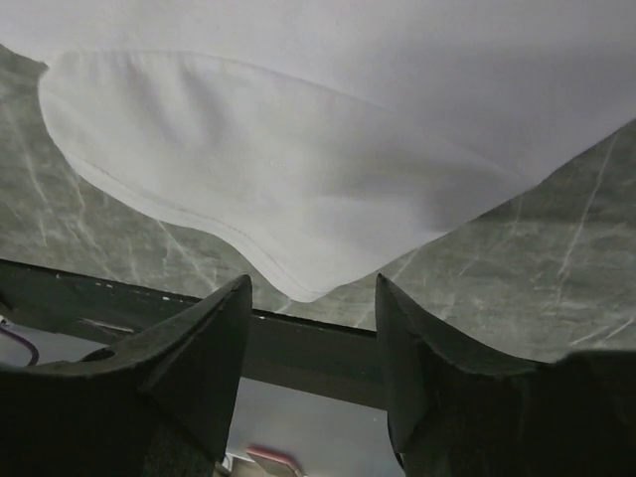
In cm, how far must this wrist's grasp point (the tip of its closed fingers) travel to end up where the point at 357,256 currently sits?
5.3

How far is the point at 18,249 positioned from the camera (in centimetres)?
30.7

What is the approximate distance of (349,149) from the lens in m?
0.15

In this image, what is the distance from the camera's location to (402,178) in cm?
15.4

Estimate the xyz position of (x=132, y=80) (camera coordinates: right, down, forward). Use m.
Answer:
(-0.077, -0.062, 0.154)

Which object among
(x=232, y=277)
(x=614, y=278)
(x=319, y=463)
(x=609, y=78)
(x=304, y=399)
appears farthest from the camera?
(x=319, y=463)

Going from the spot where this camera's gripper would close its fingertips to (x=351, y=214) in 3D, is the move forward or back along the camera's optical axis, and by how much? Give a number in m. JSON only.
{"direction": "forward", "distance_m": 0.026}

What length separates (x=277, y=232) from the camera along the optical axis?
20.0 centimetres

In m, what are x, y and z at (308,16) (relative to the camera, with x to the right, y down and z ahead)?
(-0.005, -0.067, 0.118)

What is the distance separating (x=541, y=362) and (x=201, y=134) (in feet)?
0.71

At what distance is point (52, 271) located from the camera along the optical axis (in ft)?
1.05

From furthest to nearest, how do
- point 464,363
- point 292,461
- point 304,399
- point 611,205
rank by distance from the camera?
point 292,461 → point 304,399 → point 611,205 → point 464,363

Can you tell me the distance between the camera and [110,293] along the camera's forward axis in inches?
12.38

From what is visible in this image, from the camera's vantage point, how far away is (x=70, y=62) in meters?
0.15

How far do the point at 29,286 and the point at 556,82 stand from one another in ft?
1.38

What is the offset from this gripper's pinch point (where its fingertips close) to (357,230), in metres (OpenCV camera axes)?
(0.020, -0.022, 0.033)

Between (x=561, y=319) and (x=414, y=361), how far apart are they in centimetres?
14.8

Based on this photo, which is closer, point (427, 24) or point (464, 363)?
point (464, 363)

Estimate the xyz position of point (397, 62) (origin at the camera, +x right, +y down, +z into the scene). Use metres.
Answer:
(0.022, -0.054, 0.121)

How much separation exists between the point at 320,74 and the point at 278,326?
0.19 metres

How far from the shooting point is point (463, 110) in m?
0.13

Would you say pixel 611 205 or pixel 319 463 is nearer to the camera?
pixel 611 205

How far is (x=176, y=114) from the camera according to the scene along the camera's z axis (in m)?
0.16

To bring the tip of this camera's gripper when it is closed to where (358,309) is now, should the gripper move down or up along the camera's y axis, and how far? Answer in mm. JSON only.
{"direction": "down", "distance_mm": 25}

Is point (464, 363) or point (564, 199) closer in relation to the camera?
point (464, 363)

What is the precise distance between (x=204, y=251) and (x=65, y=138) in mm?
91

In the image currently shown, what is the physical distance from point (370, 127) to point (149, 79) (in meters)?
0.09
